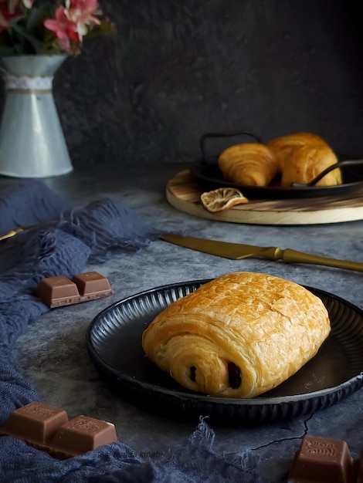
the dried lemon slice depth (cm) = 103.2
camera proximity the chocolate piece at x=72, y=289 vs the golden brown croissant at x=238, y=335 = golden brown croissant
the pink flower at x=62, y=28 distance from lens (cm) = 111.2
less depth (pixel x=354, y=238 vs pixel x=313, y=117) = pixel x=354, y=238
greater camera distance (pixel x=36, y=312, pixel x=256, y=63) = pixel x=256, y=63
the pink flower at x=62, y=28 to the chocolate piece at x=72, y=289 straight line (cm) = 39.5
